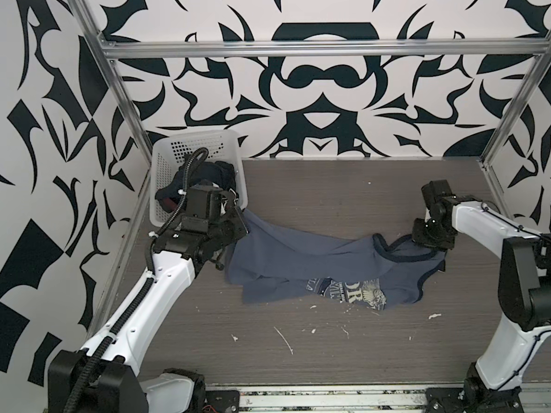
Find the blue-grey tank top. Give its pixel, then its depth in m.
(267, 261), 0.900 m
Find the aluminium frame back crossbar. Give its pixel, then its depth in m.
(107, 50), 0.945 m
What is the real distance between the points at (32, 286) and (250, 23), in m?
0.795
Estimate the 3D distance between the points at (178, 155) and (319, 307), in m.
0.685
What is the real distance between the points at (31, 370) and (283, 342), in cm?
52.2
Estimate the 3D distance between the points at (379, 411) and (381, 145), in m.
0.815
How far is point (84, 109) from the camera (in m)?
0.912
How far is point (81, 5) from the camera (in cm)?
85.8
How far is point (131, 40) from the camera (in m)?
0.960
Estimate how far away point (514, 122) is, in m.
1.122
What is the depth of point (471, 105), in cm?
112.0
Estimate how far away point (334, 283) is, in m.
0.918
